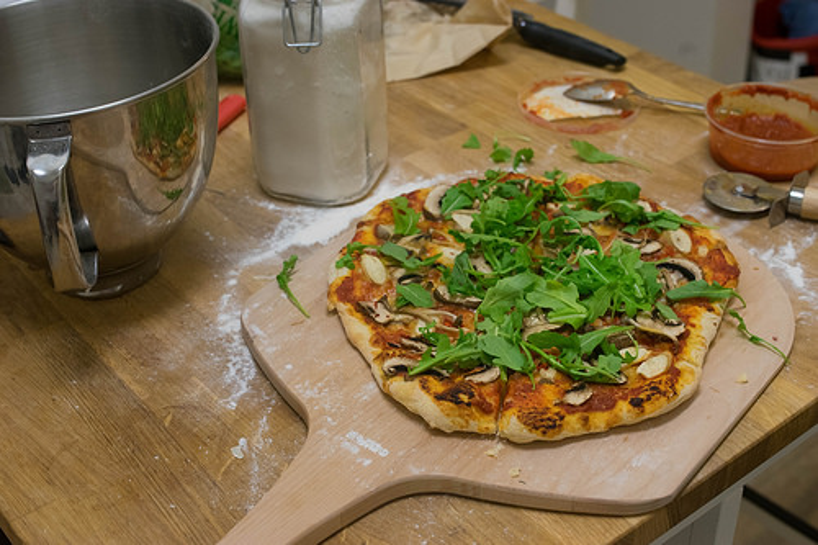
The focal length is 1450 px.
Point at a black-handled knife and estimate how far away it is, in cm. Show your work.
Location: (565, 43)
Endpoints: (514, 23), (622, 64)
Span in pixels = sqrt((622 - 514)^2 + (64 - 23)^2) = 116 px
Physical span ≈ 11.9 cm
Depth = focal length * physical span / span in pixels = 1450 * 11.9 / 116 = 148.8 cm
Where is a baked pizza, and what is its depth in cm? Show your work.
Location: (534, 305)
Endpoints: (328, 298), (723, 308)
Span in pixels = sqrt((723 - 328)^2 + (308 - 298)^2) = 395 px
Physical span ≈ 29.2 cm
Depth = focal length * physical span / span in pixels = 1450 * 29.2 / 395 = 107.2 cm
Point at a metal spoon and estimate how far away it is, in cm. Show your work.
Location: (620, 92)
Endpoints: (570, 87), (704, 105)
Span in pixels = sqrt((704 - 570)^2 + (105 - 87)^2) = 135 px
Physical span ≈ 13.1 cm
Depth = focal length * physical span / span in pixels = 1450 * 13.1 / 135 = 140.7 cm
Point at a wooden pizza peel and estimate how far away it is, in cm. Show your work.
Location: (480, 467)
Endpoints: (308, 432), (759, 393)
Span in pixels = sqrt((759 - 308)^2 + (432 - 393)^2) = 453 px
Physical span ≈ 30.7 cm
Depth = focal length * physical span / span in pixels = 1450 * 30.7 / 453 = 98.3 cm
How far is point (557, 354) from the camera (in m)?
1.030
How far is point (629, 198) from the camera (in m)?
1.172
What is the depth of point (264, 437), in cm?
102.0
